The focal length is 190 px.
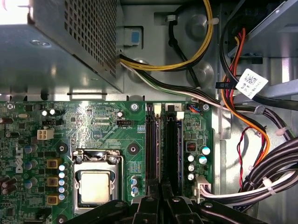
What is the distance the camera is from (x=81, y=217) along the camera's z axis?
0.09 m

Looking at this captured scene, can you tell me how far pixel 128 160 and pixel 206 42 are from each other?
0.13 m

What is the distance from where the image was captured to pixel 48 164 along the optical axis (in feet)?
0.60

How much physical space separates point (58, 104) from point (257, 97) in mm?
182

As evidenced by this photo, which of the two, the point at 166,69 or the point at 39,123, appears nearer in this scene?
the point at 166,69

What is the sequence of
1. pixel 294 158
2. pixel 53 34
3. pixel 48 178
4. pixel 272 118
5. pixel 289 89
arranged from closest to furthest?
pixel 53 34, pixel 289 89, pixel 294 158, pixel 272 118, pixel 48 178

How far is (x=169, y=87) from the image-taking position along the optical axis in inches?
7.38

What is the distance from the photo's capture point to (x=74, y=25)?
78 mm

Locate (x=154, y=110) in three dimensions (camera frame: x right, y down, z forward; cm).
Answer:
(0.6, -0.3, 17.2)

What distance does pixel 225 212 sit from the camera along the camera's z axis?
0.307ft

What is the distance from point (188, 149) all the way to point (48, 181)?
0.14 m

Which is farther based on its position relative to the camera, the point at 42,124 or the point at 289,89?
the point at 42,124

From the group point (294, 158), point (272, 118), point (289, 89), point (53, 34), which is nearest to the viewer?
point (53, 34)

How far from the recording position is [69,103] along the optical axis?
0.19 metres

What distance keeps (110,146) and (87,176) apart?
3.6cm

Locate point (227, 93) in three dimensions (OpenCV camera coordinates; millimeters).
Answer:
(70, -17, 161)

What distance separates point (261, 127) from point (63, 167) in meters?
0.19

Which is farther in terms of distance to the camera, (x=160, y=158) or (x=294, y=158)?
(x=160, y=158)

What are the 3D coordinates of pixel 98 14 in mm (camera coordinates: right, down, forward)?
(-30, -60, 111)

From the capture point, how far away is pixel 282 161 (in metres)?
0.12

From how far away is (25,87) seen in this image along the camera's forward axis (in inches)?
6.25

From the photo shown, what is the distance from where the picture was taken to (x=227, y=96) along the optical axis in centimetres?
16.2

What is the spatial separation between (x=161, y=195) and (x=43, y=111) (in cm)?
14.2
